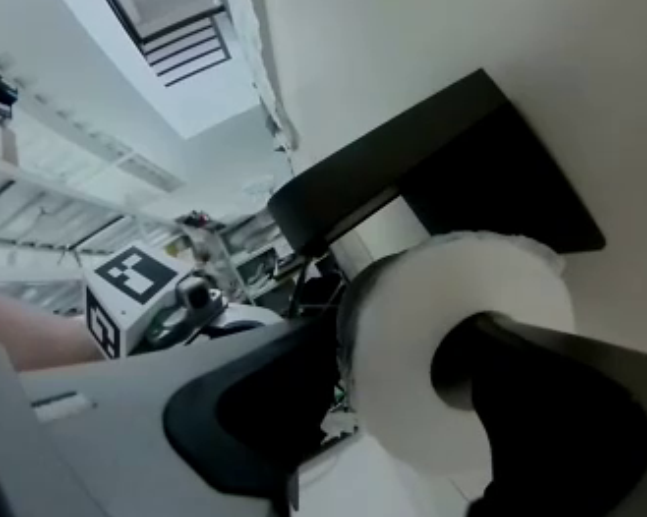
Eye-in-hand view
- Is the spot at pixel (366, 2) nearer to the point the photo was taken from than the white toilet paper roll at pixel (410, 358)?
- No
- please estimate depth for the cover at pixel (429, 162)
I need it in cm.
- About 9.2 cm
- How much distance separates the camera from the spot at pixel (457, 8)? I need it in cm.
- About 8.5 cm
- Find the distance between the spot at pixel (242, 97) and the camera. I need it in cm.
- About 283.1 cm
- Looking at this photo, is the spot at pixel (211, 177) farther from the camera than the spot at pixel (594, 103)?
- Yes
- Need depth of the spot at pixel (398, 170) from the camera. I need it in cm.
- About 9.0 cm
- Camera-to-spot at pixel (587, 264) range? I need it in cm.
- About 10.7 cm
